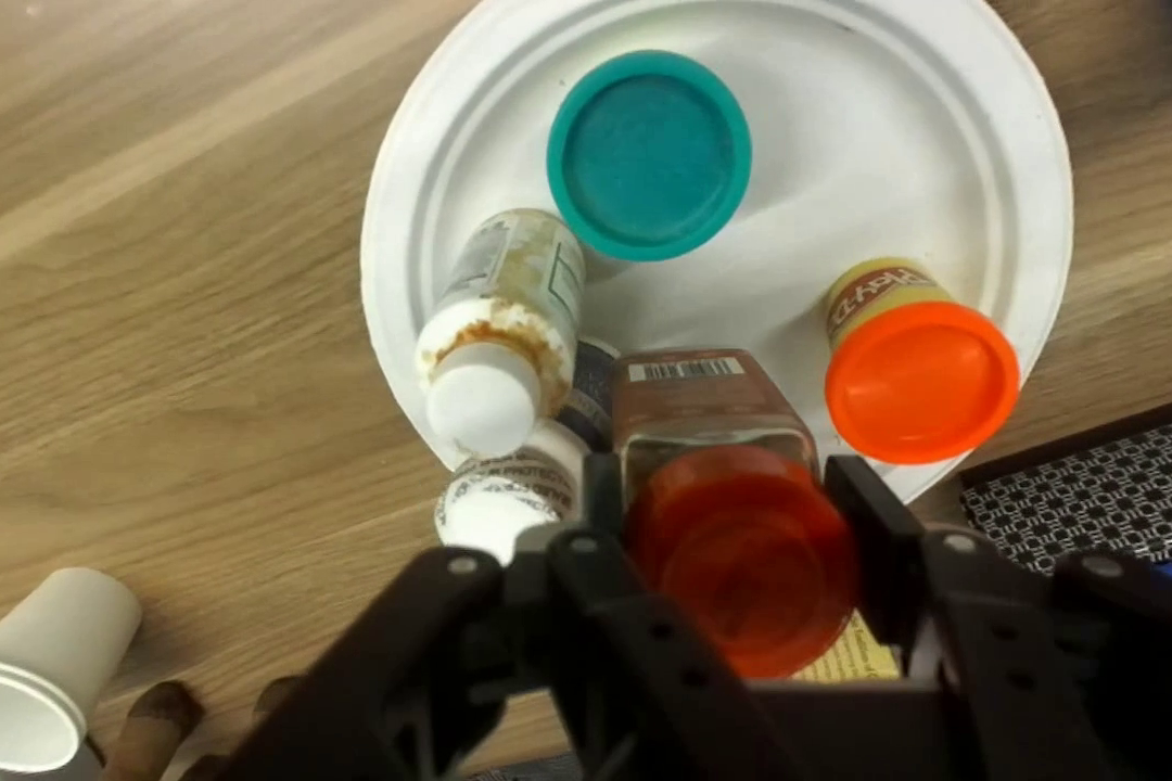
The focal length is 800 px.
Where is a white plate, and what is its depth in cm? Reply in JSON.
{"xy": [907, 137], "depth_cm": 24.1}
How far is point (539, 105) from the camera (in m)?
0.24
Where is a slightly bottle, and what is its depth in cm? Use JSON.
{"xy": [497, 340], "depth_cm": 20.0}
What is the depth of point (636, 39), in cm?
23.0
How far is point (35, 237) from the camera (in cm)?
27.9
